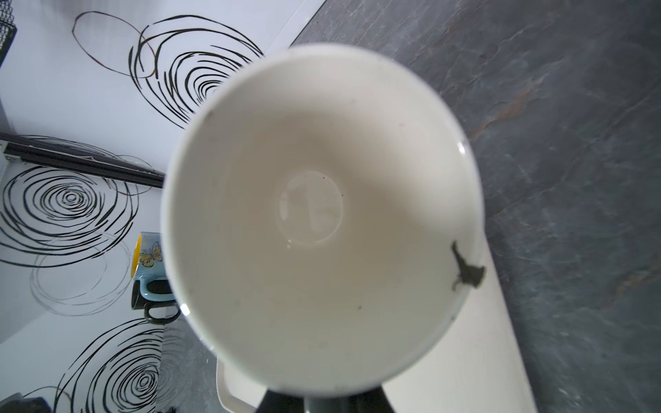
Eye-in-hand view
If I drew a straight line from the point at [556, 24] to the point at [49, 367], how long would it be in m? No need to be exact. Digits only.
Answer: 0.98
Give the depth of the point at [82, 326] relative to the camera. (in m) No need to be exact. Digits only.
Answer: 0.58
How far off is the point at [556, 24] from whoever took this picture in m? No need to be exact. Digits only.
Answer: 0.14
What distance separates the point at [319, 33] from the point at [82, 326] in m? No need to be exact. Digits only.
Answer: 0.83
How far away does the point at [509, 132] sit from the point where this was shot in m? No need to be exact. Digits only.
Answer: 0.15
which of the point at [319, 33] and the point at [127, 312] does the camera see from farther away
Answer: point at [127, 312]
